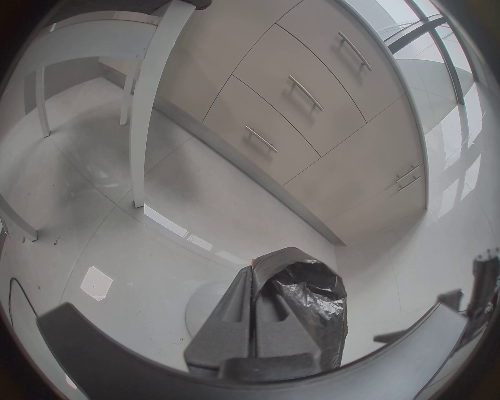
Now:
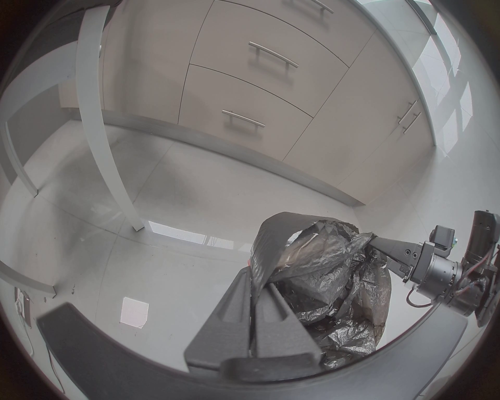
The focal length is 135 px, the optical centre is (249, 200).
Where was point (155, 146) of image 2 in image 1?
[174, 135]
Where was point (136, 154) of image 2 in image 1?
[155, 135]
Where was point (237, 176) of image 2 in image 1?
[238, 187]
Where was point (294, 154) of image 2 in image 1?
[295, 183]
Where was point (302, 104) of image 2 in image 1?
[316, 143]
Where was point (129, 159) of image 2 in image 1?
[147, 138]
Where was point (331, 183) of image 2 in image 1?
[320, 218]
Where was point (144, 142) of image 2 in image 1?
[165, 127]
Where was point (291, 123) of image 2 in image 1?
[301, 156]
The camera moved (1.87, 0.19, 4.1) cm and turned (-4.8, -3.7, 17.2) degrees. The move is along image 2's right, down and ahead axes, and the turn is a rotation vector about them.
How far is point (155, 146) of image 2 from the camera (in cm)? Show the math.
In image 1: (174, 135)
Lens distortion: too large to triangulate
Depth ~ 47.5 cm
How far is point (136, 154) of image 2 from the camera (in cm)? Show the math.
In image 1: (155, 135)
Lens distortion: too large to triangulate
Depth ~ 41.4 cm
